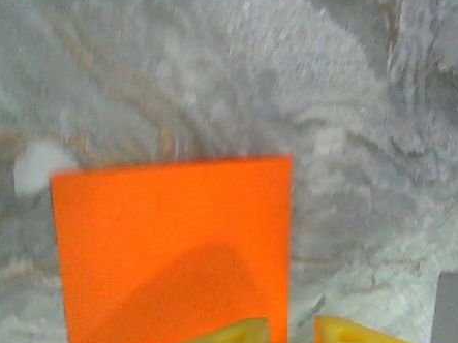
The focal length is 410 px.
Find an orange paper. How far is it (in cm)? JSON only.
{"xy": [174, 250], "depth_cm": 16.0}
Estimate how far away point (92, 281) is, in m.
0.14
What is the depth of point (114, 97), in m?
0.14
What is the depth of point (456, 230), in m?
0.32
